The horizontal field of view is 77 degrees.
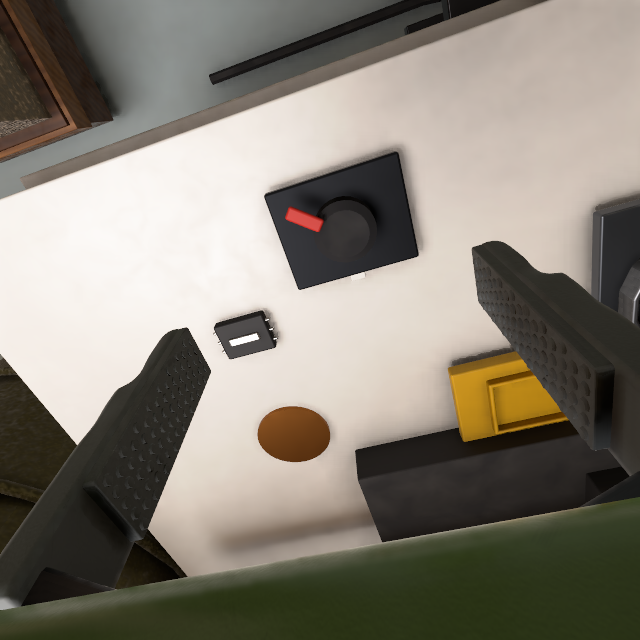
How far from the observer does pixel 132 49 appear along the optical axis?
3.037 ft

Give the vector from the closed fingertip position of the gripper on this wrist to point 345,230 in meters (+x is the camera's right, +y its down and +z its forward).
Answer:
(0.014, -0.061, 0.136)

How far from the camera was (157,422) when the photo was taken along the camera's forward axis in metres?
0.116

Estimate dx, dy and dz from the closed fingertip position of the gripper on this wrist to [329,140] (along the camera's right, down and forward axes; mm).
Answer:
(3, -125, 135)

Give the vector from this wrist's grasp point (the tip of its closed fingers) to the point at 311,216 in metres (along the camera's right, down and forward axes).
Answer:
(-0.010, -0.069, 0.126)

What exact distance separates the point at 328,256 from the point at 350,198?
0.144 ft

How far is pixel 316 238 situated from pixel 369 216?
0.133 ft

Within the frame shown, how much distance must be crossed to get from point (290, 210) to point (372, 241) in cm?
6.3

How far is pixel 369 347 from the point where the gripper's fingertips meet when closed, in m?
0.225

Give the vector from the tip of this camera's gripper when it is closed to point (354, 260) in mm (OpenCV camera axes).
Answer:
(22, -43, 151)

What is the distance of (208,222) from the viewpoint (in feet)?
1.017

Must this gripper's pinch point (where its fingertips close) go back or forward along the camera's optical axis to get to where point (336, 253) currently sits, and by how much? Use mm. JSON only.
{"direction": "forward", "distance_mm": 144}

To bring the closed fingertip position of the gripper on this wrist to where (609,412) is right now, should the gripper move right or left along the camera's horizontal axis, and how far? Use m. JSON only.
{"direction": "right", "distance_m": 0.053}

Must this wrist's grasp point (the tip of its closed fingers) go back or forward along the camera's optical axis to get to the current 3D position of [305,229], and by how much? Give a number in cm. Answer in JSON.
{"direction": "forward", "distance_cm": 15.4}

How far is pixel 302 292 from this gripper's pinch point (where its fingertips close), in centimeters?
19.5

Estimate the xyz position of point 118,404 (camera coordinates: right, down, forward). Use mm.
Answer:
(-57, 24, 113)

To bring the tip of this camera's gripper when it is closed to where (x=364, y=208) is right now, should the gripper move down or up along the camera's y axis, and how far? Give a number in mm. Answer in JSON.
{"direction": "up", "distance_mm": 76}

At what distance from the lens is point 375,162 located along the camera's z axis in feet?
0.908

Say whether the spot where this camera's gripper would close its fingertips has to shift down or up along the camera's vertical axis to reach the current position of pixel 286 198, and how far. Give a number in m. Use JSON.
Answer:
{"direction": "up", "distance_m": 0.086}

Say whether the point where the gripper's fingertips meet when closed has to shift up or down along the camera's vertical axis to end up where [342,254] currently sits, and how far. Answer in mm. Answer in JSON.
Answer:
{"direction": "up", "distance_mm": 46}
